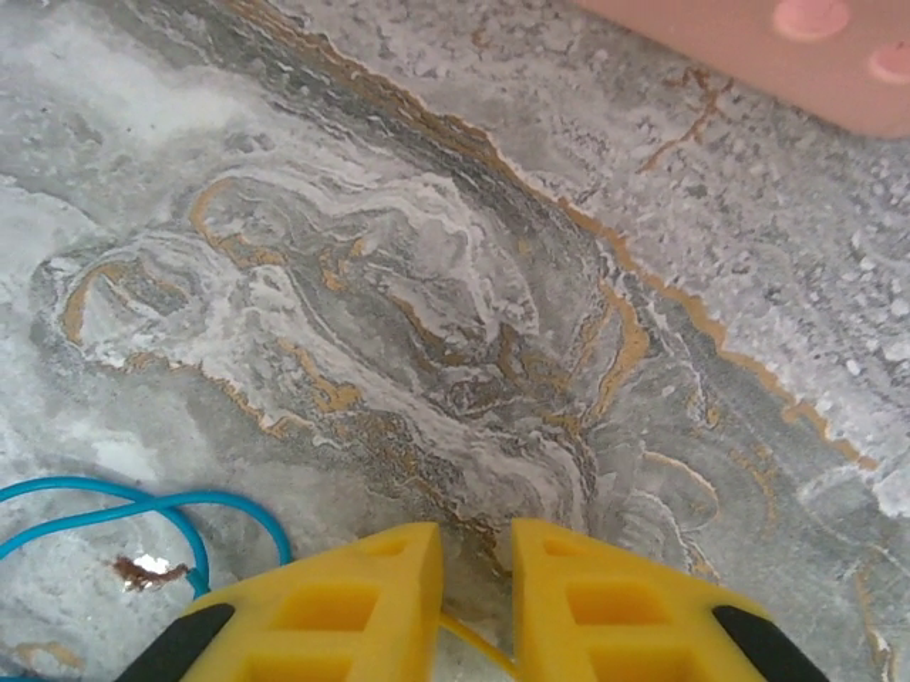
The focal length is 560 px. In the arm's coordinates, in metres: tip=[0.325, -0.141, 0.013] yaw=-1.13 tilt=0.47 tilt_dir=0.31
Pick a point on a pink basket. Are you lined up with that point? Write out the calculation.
Pink basket: at (768, 43)
Spot straight below the gripper: (469, 549)
Gap right in the picture ≈ 0.043 m
Gap up in the picture ≈ 0.078 m
Picture right, in the arm's axes = (cos(yaw), sin(yaw)) = (cos(-1.13), sin(-1.13)) = (0.427, -0.904)
Picture up, in the arm's axes = (-sin(yaw), cos(yaw)) = (0.904, 0.427)
Move = gap right * picture right + gap up * picture up = 0.043 * (0.427, -0.904) + 0.078 * (0.904, 0.427) = (0.089, -0.006) m
Target = tip + move = (0.325, -0.141) + (0.089, -0.006) = (0.414, -0.147) m
Length of the move = sqrt(0.089^2 + (-0.006)^2) = 0.089 m
Lined up (within 0.02 m)? 0.089 >= 0.02, so no
